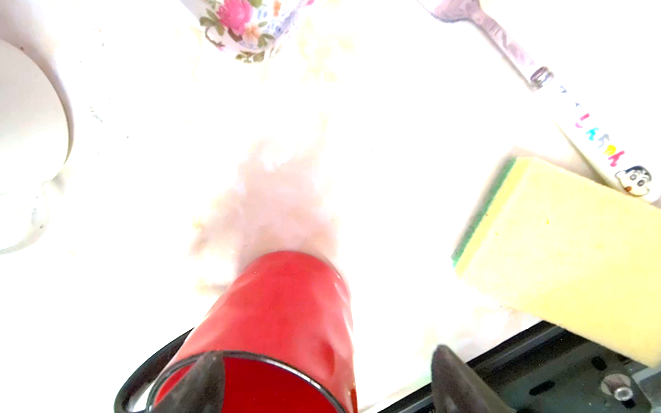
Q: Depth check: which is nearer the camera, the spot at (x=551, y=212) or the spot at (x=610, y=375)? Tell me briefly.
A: The spot at (x=551, y=212) sits closer.
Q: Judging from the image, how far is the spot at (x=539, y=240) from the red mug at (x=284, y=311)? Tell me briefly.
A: The distance is about 0.136 metres.
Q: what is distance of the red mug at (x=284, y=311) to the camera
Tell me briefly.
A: 0.131 metres or so.
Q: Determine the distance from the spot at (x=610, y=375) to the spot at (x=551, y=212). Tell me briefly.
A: My estimate is 0.115 metres.
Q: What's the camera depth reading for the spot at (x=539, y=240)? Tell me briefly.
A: It's about 0.148 metres away.
